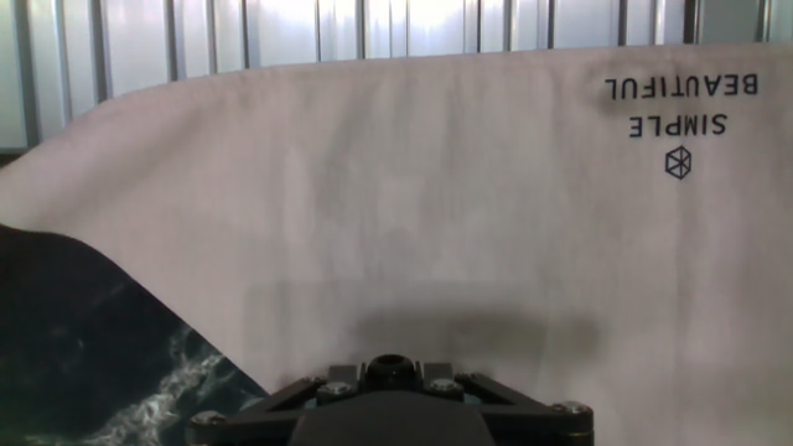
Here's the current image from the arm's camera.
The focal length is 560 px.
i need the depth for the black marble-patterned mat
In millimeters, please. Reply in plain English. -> Roughly 313 mm from the viewpoint.
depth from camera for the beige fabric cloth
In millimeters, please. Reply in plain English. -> It's about 314 mm away.
